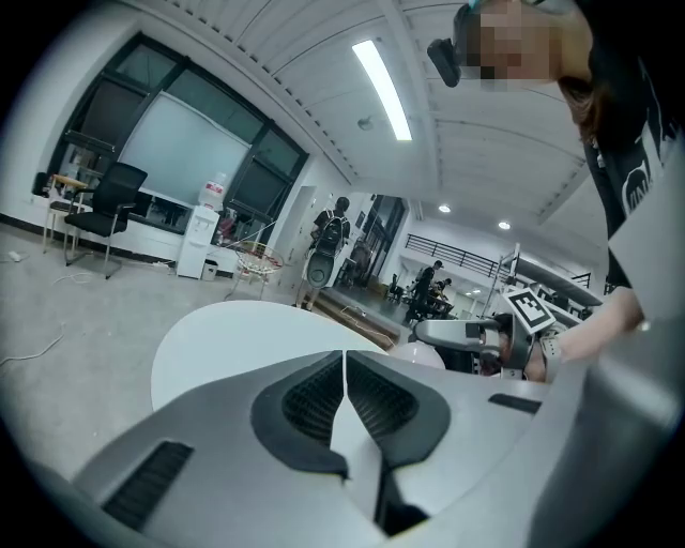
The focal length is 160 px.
From where the picture was taken, point column 276, row 192 is about 263 cm away.
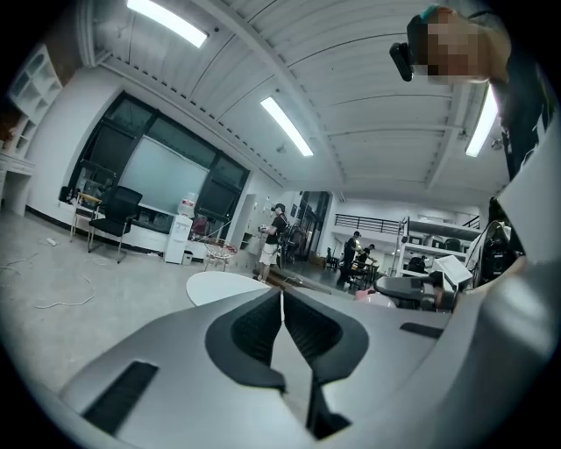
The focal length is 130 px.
From where the picture was taken, point column 184, row 235 is about 200 cm away.
